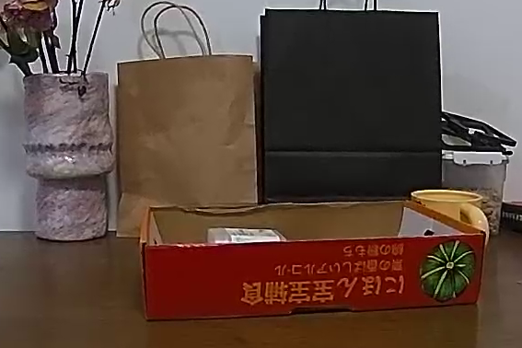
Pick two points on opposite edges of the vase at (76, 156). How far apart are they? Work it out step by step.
Real size ≈ 12.6 cm
Opposite edges: (26, 157), (113, 156)
Apparent size = √((113 − 26)² + (157 − 156)²) = 87 px
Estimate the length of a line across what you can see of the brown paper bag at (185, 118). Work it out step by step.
Real size ≈ 20.8 cm
Opposite edges: (116, 119), (254, 118)
Apparent size = √((254 − 116)² + (119 − 118)²) = 138 px
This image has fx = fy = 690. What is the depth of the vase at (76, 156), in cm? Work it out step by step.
Depth = focal length × real size ÷ apparent size = 690 × 12.6 ÷ 87 = 99.9 cm
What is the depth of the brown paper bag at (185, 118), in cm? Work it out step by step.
Depth = focal length × real size ÷ apparent size = 690 × 20.8 ÷ 138 = 104.0 cm
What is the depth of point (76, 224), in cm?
98.2
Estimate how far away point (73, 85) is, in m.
0.94
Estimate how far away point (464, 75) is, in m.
1.03
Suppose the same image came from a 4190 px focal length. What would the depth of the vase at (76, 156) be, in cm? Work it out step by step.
Depth = focal length × real size ÷ apparent size = 4190 × 12.6 ÷ 87 = 606.8 cm
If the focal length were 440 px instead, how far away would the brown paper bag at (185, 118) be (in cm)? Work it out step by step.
Depth = focal length × real size ÷ apparent size = 440 × 20.8 ÷ 138 = 66.3 cm
